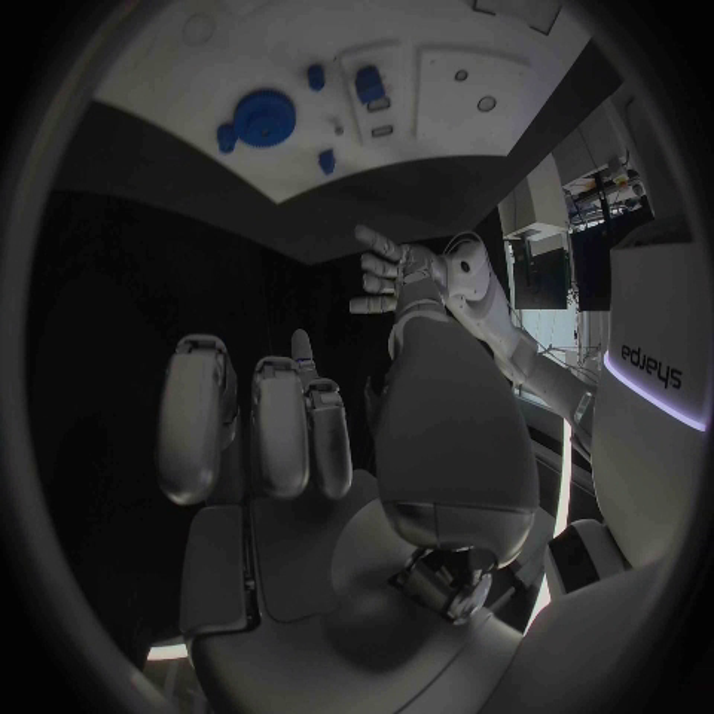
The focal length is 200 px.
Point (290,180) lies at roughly 246 mm from the camera.
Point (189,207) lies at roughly 212 mm from the camera.
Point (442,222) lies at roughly 482 mm from the camera.
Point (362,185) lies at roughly 296 mm from the camera.
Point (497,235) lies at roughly 1135 mm from the camera.
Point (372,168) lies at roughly 255 mm from the camera.
